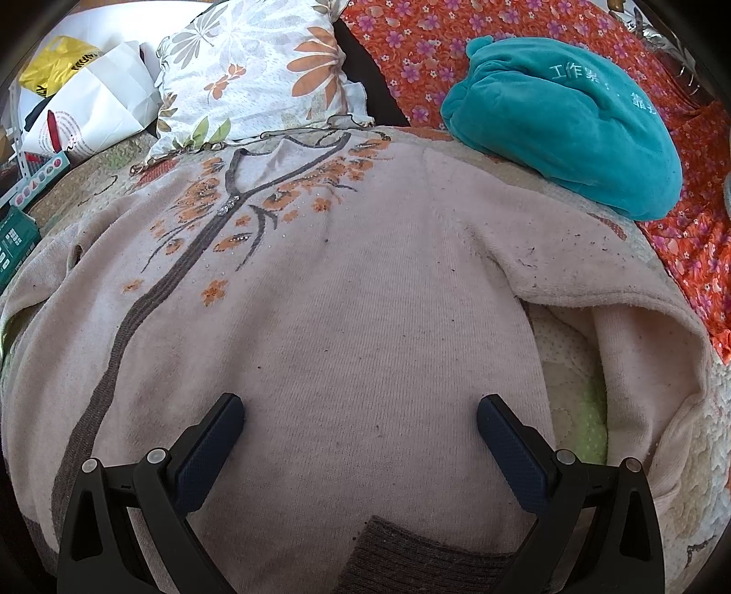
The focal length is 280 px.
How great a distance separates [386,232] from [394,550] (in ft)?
0.563

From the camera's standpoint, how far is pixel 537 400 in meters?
0.105

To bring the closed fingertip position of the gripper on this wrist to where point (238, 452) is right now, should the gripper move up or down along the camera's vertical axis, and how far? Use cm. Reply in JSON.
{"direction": "down", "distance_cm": 1.9}

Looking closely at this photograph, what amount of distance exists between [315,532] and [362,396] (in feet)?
0.191

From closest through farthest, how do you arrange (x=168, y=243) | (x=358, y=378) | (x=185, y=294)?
(x=358, y=378) → (x=185, y=294) → (x=168, y=243)

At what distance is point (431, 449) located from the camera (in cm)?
9.6

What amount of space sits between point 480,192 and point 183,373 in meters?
0.247

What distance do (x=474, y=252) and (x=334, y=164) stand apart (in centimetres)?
17.1

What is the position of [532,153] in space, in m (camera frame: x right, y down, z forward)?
(0.202, -0.189, 0.245)

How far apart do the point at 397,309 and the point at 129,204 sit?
0.414 meters

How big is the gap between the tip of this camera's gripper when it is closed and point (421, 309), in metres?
0.050

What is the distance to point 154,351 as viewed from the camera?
0.118m

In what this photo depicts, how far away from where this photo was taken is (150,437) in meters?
0.094

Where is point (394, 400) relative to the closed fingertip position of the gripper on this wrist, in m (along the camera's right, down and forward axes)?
(0.013, -0.001, -0.019)

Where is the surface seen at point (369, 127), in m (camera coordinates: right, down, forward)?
(0.014, -0.286, 0.363)

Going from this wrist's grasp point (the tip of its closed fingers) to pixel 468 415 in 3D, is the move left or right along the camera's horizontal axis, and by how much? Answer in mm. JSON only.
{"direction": "right", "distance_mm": 43}

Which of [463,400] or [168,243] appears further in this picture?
[168,243]

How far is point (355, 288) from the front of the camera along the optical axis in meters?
0.148

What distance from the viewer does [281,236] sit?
0.584 feet

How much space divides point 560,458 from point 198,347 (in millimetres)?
156

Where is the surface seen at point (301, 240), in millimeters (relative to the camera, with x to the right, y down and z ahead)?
(-38, -47, 174)

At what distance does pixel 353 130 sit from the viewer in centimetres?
35.5

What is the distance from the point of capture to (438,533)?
75mm

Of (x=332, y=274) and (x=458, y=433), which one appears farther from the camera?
(x=332, y=274)

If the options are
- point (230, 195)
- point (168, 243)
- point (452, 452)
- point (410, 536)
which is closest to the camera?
point (410, 536)

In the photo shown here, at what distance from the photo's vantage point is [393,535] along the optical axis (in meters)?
0.076

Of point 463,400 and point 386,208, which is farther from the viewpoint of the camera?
point 386,208
